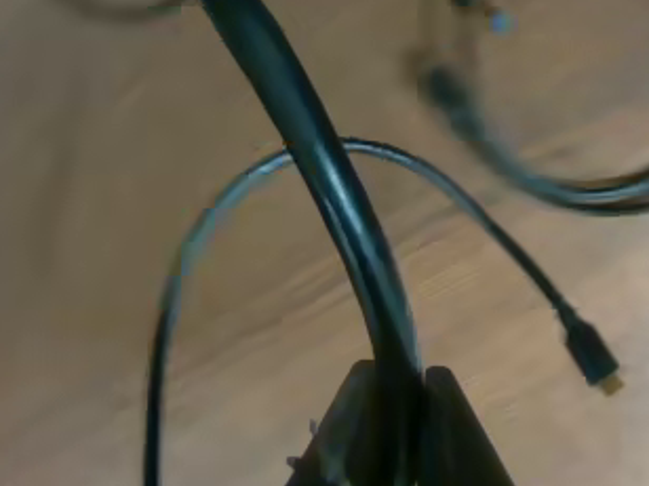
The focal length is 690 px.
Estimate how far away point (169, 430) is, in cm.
43.1
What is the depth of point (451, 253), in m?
0.399
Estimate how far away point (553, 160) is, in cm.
38.9
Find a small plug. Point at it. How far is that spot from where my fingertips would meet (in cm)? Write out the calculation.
Where the fingertips would meet: pixel (410, 399), depth ~ 9.5 cm
Small plug: pixel (588, 348), depth ~ 38.7 cm
Forward = object depth - fingertip depth = 38.7 - 9.5 = 29.2 cm
Right of the fingertips ~ 10.1 cm
Down from the fingertips ~ 7.9 cm
Total distance = sqrt(forward**2 + right**2 + down**2) = sqrt(29.2**2 + 10.1**2 + 7.9**2) = 31.9 cm
